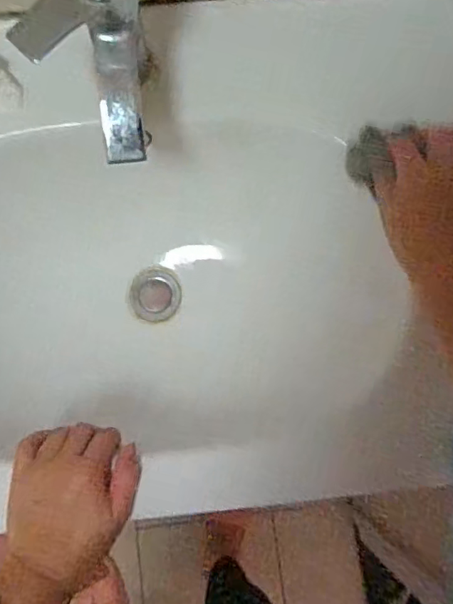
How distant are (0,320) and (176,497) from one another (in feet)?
0.796

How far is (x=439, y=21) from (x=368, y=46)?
3.02 inches

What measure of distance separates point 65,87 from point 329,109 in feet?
1.009

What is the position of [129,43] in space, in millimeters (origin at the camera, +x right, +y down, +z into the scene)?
(-77, -205, 408)

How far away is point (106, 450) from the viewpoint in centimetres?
48.1

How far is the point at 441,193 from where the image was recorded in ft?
1.539

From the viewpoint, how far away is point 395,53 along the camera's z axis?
0.606 m

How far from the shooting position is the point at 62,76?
1.670 feet

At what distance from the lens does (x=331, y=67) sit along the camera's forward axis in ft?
2.050

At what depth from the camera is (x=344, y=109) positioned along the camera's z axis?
63.6 centimetres

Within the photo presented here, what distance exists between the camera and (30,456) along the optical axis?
0.466 metres

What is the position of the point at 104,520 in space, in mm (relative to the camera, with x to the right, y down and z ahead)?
(-97, 166, 457)

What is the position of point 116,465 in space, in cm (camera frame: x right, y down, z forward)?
(-9.3, 13.0, 47.7)

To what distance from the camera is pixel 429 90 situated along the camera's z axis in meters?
0.605

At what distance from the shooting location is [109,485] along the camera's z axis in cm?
46.7
